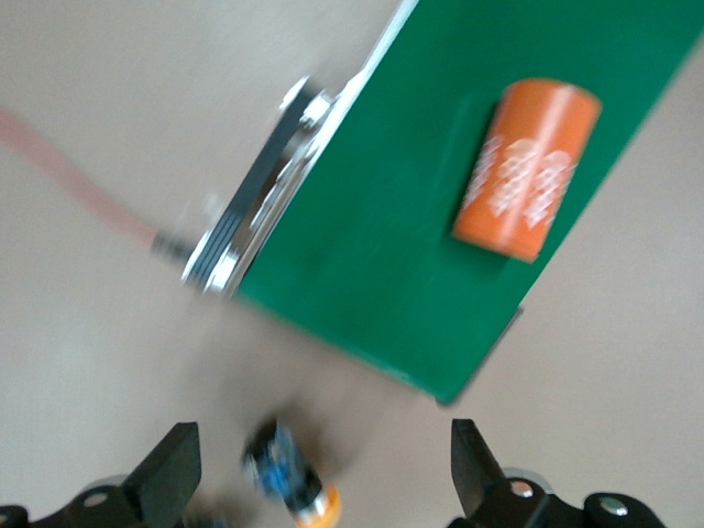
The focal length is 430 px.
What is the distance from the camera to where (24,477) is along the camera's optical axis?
297mm

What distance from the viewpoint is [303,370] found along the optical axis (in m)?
0.319

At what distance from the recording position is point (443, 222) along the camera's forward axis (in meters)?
0.238

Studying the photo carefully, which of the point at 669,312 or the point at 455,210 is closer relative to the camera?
the point at 455,210

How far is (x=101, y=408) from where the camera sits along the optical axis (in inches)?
11.64

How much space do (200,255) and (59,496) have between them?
0.765 ft

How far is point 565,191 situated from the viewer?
245 mm

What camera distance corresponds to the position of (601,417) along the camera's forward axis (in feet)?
1.266

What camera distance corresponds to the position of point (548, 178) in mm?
217

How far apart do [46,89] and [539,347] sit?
15.30 inches

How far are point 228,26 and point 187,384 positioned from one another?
23.7 centimetres

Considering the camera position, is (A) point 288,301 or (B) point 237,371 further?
(B) point 237,371

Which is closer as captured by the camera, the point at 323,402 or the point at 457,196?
the point at 457,196

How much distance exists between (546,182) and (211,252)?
176 millimetres

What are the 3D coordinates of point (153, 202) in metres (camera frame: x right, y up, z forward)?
(-0.128, 0.042, 0.270)

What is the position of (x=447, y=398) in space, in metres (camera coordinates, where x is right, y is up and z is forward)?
(0.057, -0.081, 0.266)

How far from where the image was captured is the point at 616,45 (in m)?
0.230

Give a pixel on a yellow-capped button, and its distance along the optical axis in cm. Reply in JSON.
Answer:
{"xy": [292, 488], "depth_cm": 30.0}
